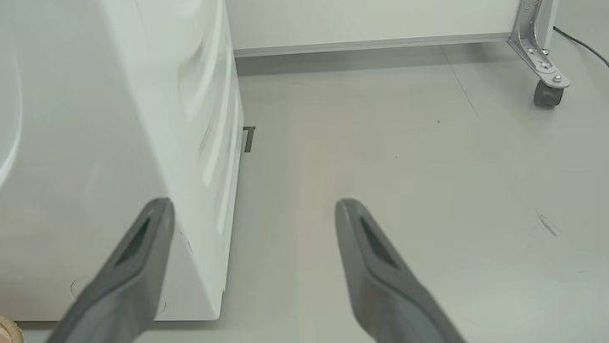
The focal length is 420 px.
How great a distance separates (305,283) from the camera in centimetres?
55.5

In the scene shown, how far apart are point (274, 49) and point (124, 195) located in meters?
0.643

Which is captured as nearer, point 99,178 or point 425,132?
point 99,178

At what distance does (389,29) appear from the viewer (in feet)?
2.921

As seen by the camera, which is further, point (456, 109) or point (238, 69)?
point (238, 69)

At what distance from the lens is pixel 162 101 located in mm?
325

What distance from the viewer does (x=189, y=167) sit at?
39.1cm

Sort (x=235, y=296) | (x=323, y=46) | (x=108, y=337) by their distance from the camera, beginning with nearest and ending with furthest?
1. (x=108, y=337)
2. (x=235, y=296)
3. (x=323, y=46)

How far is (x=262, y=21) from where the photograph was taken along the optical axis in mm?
858

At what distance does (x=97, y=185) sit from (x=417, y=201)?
49.0cm

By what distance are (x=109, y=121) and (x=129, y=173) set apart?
49 millimetres

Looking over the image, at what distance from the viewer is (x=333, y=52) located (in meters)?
1.042

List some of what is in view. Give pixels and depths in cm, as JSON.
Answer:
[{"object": "small caster", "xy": [544, 93], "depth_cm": 82.1}]

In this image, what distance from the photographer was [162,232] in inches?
3.62

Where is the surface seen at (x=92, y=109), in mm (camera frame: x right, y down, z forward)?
(-148, -45, 270)

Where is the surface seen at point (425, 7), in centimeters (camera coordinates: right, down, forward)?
(22.7, -31.8, 86.9)

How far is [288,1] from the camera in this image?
2.744 ft

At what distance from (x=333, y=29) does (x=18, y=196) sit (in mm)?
708
